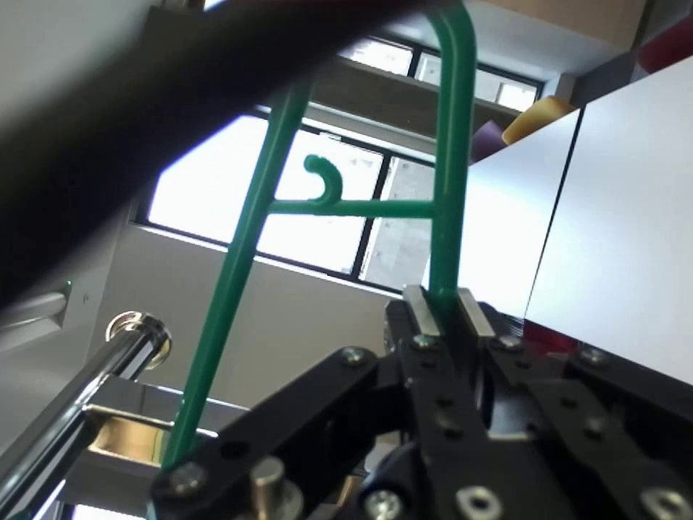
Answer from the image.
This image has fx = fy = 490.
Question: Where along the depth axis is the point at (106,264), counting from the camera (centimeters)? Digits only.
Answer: 230.9

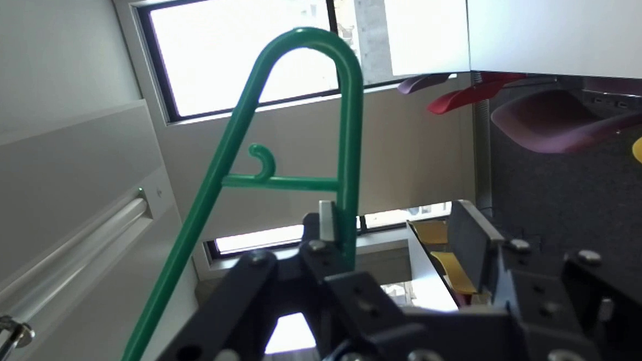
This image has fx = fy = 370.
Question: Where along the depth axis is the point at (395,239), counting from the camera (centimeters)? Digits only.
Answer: 383.8

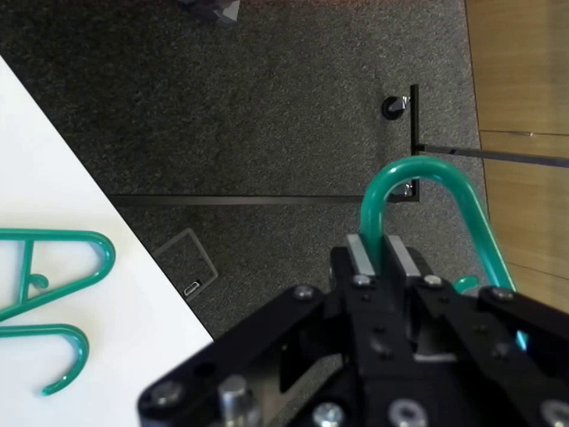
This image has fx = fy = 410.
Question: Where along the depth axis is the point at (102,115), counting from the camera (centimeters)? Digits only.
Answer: 102.0

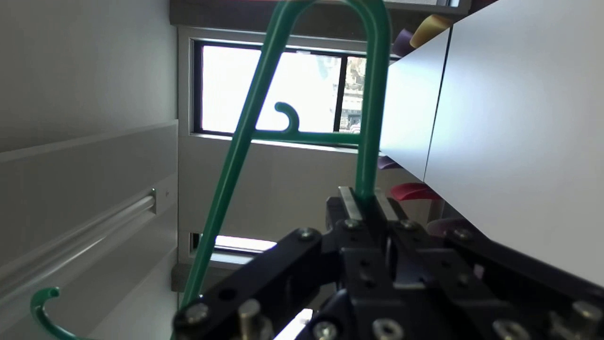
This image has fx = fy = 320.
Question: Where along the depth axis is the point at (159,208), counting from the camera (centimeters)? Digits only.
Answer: 236.0

